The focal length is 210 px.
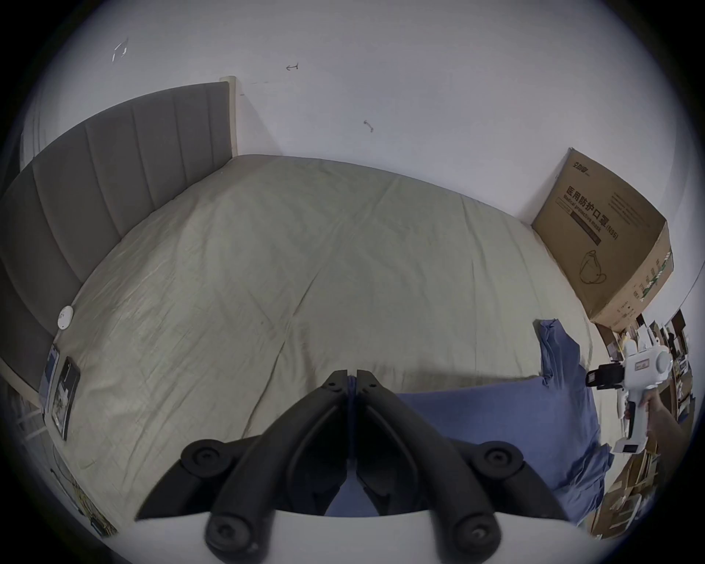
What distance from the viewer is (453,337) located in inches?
11.29

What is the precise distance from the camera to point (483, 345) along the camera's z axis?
283 mm

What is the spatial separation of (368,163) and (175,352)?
87.1 cm

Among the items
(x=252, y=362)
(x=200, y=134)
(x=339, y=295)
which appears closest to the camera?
(x=252, y=362)

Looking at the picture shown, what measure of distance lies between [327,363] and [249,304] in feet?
0.452

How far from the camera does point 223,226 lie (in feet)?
1.236

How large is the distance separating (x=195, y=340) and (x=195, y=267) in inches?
5.64

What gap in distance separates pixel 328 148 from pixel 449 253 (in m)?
0.660

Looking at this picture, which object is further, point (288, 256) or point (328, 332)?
point (288, 256)

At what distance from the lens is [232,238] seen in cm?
35.5

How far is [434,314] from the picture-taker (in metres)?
0.311

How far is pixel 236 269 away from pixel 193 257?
4.10 inches

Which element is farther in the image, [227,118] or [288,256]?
[227,118]

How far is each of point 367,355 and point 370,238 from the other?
0.243 meters

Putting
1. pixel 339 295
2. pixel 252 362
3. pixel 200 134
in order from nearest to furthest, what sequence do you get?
pixel 252 362
pixel 339 295
pixel 200 134

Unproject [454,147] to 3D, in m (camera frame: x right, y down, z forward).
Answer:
(0.407, -0.542, 0.656)

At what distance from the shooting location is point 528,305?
367 mm

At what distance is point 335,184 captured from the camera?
581 millimetres

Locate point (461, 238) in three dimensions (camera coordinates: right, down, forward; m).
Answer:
(0.283, -0.115, 0.490)

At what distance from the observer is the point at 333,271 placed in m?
0.337

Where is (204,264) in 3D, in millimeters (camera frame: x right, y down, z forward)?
(-257, -31, 302)

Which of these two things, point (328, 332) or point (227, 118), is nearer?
point (328, 332)

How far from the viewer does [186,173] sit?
0.491 m
